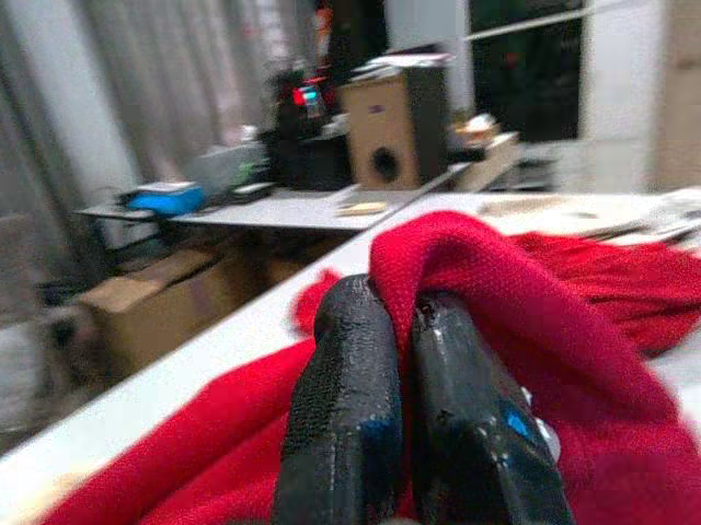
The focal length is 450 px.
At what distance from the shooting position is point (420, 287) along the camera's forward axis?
83 mm

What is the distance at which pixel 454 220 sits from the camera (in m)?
0.09

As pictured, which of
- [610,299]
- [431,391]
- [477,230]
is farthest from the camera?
[610,299]

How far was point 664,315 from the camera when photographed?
506mm

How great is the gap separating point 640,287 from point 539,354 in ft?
1.68

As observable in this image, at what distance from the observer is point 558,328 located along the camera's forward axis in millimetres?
91

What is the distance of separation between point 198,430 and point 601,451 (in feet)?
0.32

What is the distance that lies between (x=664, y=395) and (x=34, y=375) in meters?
1.23

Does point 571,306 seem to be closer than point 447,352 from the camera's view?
No

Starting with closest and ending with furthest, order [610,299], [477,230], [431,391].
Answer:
1. [431,391]
2. [477,230]
3. [610,299]

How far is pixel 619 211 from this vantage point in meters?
0.85

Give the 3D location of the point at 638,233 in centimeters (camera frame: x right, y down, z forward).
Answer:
(51.8, -5.1, 79.1)

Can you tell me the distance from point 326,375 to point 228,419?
62 millimetres

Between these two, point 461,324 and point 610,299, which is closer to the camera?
point 461,324

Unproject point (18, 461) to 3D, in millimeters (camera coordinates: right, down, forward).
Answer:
(-385, 232, 512)

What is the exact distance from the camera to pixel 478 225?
9.0 centimetres

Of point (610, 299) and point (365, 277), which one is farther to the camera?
point (610, 299)

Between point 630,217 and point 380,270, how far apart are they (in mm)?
896

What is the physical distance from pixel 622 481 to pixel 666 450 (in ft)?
0.04

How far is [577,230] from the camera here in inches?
31.23

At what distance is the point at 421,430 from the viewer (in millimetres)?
63

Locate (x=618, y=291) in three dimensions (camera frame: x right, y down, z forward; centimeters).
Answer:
(30.8, 3.4, 50.5)

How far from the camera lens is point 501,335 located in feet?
0.31
